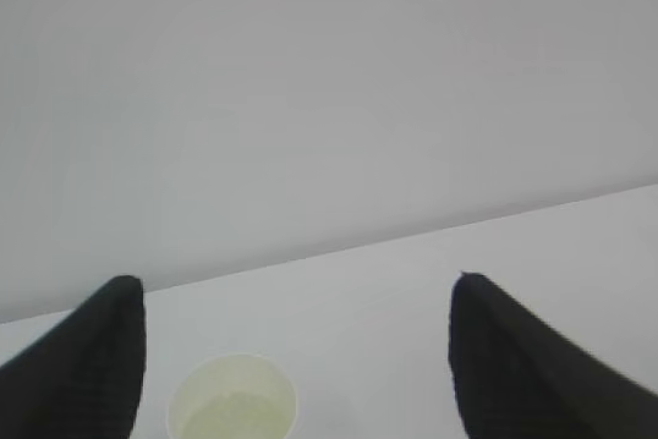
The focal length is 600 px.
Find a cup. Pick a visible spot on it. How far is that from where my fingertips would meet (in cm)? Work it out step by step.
Where the fingertips would meet: at (299, 338), depth ≈ 12.0 cm
Cup: at (234, 417), depth ≈ 35.6 cm
Forward = object depth − fingertip depth = 35.6 − 12.0 = 23.6 cm
Right of the fingertips ≈ -3.3 cm
Down from the fingertips ≈ 11.6 cm
Total distance = √(forward² + right² + down²) = √(23.6² + (-3.3)² + 11.6²) = 26.5 cm
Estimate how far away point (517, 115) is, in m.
0.592
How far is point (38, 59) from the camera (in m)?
0.434
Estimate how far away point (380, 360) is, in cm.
46.0
